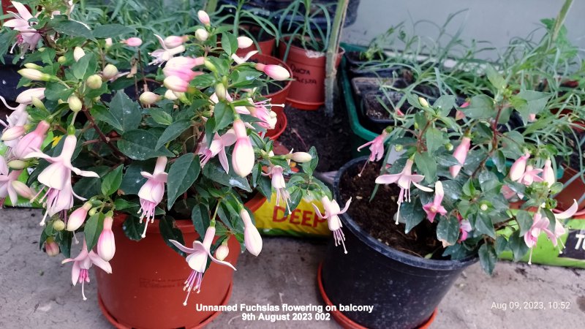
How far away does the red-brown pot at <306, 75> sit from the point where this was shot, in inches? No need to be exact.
The red-brown pot at <306, 75> sits about 47 inches away.
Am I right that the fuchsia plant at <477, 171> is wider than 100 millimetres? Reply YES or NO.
YES
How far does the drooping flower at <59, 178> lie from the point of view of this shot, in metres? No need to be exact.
Somewhere near 0.57 metres.
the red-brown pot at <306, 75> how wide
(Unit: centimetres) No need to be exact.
The red-brown pot at <306, 75>: about 11 centimetres.
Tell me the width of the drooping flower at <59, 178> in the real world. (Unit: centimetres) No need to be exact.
Approximately 7 centimetres.
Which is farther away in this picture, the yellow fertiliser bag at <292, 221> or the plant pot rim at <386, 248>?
It would be the yellow fertiliser bag.
